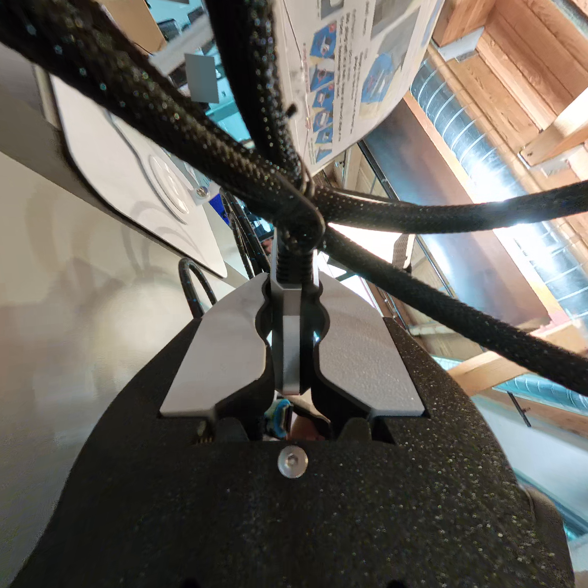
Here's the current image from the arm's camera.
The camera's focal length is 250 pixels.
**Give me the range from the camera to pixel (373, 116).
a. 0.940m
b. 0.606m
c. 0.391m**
c

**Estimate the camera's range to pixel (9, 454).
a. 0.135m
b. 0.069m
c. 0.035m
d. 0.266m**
b

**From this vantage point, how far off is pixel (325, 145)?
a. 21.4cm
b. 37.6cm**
b

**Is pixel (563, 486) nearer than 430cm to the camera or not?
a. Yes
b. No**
a

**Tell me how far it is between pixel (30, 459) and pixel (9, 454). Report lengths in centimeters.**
0.6cm.

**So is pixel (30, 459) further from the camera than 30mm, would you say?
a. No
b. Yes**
b

